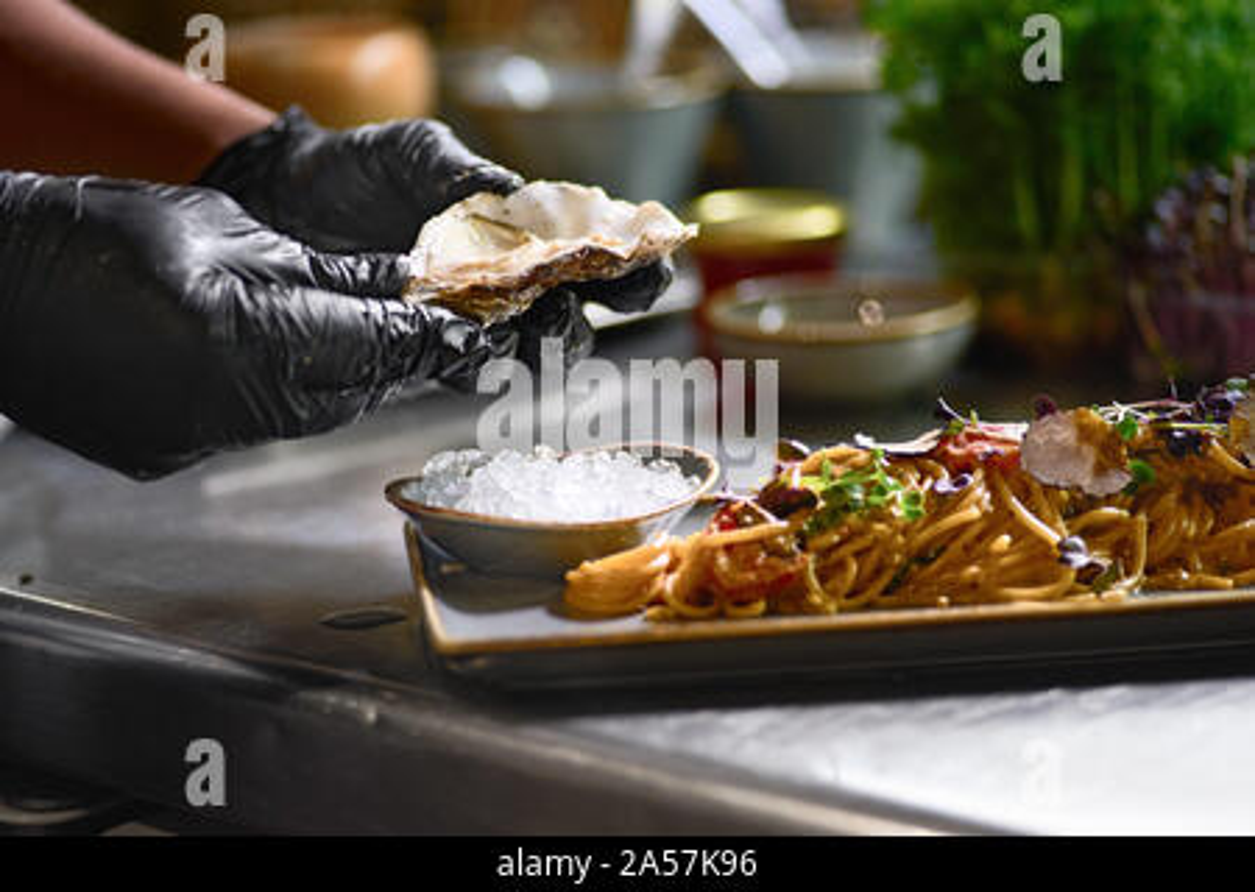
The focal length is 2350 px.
Measured along its longest side, the white bowl at x=846, y=333 is about 11 cm.
Between the black latex glove at x=377, y=188 and the ceramic bowl at x=550, y=536, the one that comes first in depth is the ceramic bowl.
From the ceramic bowl at x=550, y=536 to the black latex glove at x=377, y=188 it is 22 cm.
Tip to tip, the bowl of crushed ice at x=550, y=503 measures about 11 cm.
